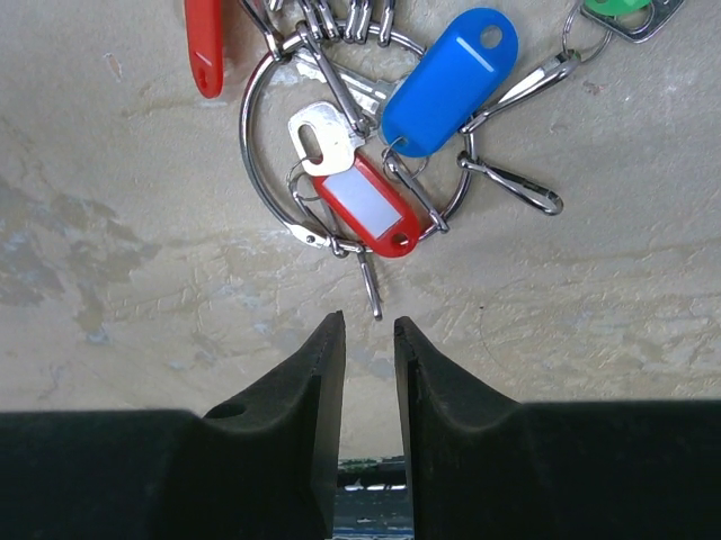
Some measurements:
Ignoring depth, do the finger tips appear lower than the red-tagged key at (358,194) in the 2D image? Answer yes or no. Yes
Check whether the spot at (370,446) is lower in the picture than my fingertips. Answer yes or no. Yes
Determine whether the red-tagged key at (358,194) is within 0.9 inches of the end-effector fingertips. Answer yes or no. No
